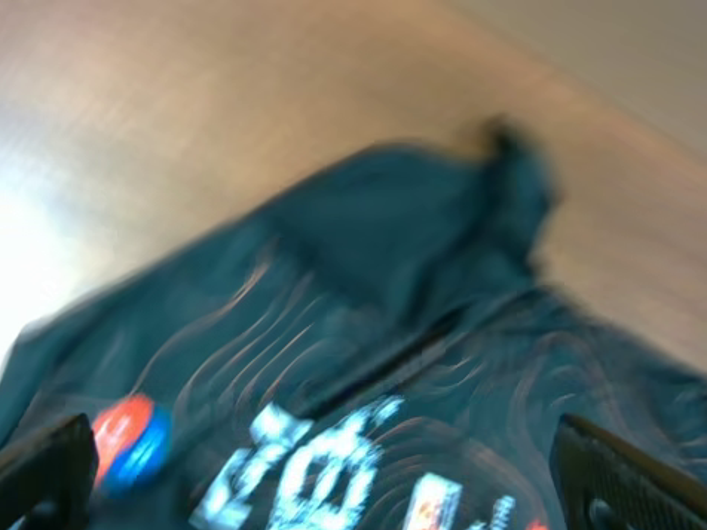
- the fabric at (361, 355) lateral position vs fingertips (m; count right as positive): +0.02
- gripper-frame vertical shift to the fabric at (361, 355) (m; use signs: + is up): -0.10
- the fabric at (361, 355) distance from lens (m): 0.28
